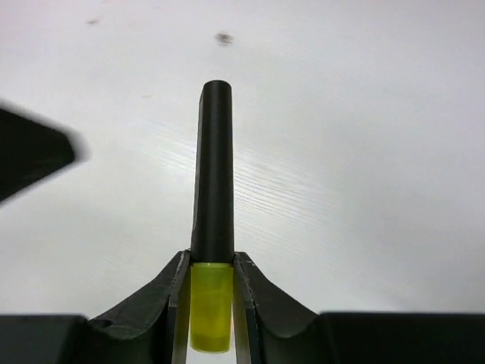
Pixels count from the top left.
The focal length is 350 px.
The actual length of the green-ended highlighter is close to 4.6 inches.
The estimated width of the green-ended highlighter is 0.6 inches.
